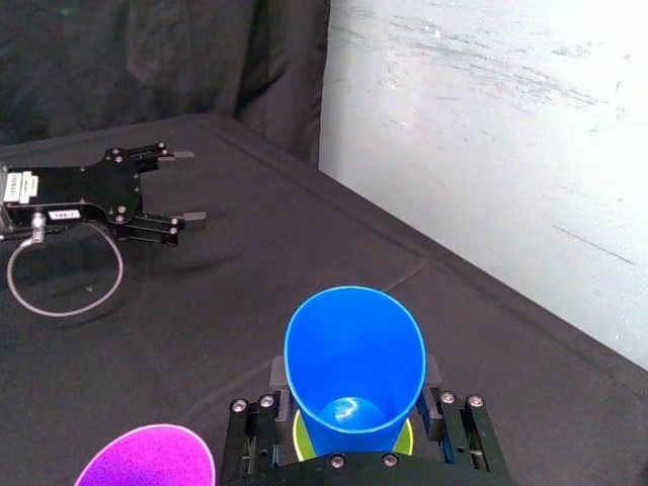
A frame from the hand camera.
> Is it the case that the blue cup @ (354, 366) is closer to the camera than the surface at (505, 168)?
yes
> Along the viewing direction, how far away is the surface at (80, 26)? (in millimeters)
Its depth is about 617 mm.
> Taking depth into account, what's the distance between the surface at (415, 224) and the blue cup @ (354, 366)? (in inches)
28.6 in or so.
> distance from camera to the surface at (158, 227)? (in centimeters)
Approximately 33.4 cm.
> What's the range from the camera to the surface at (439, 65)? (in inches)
Estimated at 28.1 in.
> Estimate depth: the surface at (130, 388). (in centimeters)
31.1 cm.
